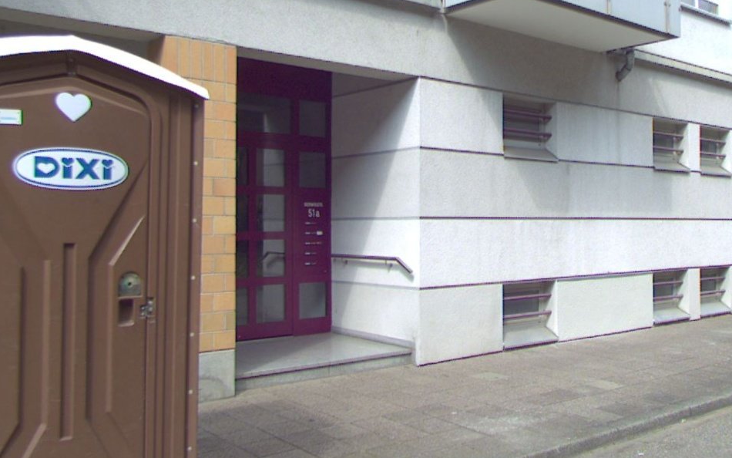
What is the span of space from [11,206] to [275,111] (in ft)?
23.1

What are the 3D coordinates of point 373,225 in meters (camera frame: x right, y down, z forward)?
(0.09, -0.04, 8.30)

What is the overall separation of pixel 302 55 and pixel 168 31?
4.09ft

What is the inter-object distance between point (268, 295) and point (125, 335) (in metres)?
3.08

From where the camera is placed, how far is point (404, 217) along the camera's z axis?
25.8 feet

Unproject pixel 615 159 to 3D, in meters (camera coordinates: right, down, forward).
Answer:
(3.22, -0.85, 9.60)

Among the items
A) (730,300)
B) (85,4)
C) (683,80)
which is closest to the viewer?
(85,4)

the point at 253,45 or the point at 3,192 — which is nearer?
the point at 3,192

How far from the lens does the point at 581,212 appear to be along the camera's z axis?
30.1 ft

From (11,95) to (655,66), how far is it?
8960 mm

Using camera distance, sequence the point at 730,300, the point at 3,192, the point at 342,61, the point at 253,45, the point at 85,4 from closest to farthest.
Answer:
1. the point at 3,192
2. the point at 85,4
3. the point at 253,45
4. the point at 342,61
5. the point at 730,300

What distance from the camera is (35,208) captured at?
10.5ft

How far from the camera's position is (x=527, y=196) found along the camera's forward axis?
8.59m

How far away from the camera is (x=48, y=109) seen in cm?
321

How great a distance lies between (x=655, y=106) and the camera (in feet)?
33.3

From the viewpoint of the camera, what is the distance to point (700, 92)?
35.6 feet

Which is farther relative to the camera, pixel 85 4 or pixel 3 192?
pixel 85 4

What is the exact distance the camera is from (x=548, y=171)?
884cm

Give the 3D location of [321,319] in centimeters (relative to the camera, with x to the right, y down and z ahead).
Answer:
(-49, 99, 879)

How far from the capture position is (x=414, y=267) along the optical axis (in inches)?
304

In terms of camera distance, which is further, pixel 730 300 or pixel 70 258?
pixel 730 300

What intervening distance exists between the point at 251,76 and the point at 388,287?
2.61 metres

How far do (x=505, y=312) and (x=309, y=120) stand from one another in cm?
323
